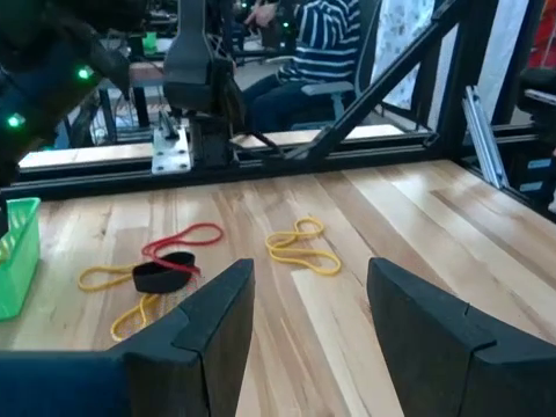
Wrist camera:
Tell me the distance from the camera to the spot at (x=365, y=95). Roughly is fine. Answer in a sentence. The distance between the lens and the spot at (x=365, y=95) is 51 cm.
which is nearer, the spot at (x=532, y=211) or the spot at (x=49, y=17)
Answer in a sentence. Comparing the spot at (x=532, y=211) and the spot at (x=49, y=17), the smaller distance from the camera belongs to the spot at (x=49, y=17).
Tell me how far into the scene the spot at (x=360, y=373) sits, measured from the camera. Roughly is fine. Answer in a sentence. The distance between the camera and the spot at (x=360, y=373) comes out to 25 cm.
